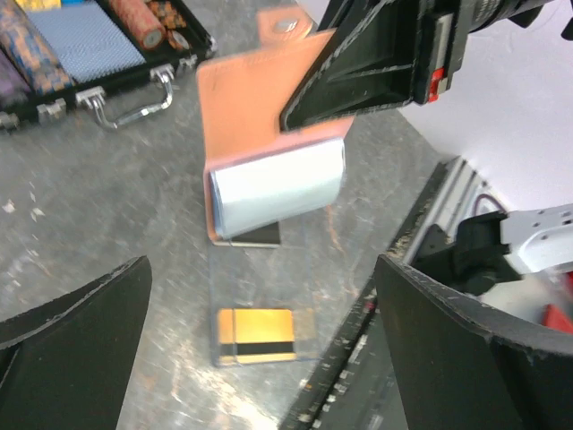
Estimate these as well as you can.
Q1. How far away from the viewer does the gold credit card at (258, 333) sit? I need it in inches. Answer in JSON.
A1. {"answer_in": 16.5}

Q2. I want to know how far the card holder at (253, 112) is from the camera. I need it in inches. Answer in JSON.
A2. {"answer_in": 8.4}

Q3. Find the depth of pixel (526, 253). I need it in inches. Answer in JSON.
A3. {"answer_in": 17.7}

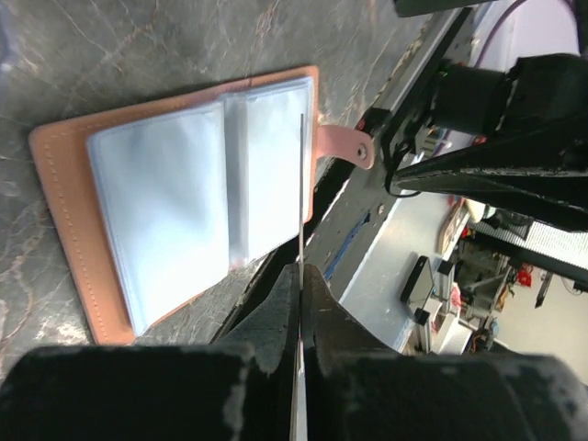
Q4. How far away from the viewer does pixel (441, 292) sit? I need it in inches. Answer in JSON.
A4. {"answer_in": 33.1}

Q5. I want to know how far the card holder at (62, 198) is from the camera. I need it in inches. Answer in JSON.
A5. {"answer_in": 5.5}

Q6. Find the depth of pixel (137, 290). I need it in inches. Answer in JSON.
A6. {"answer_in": 6.8}

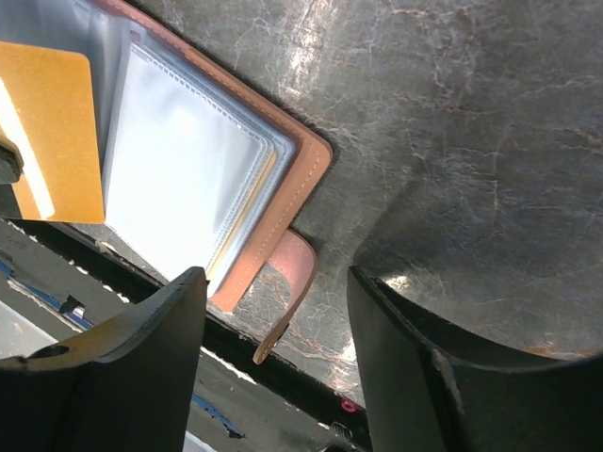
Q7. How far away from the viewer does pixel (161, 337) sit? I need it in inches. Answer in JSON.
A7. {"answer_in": 3.5}

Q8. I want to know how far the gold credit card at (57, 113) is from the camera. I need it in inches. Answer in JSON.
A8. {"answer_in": 5.5}

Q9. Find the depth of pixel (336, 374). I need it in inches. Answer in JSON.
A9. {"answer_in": 7.5}

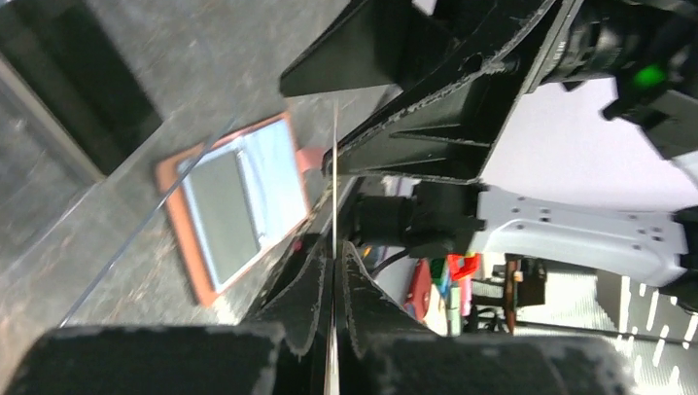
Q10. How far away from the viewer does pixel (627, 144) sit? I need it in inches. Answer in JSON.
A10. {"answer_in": 25.4}

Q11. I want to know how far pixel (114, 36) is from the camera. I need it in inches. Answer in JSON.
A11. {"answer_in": 9.1}

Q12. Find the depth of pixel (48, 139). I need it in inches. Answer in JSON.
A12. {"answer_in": 7.9}

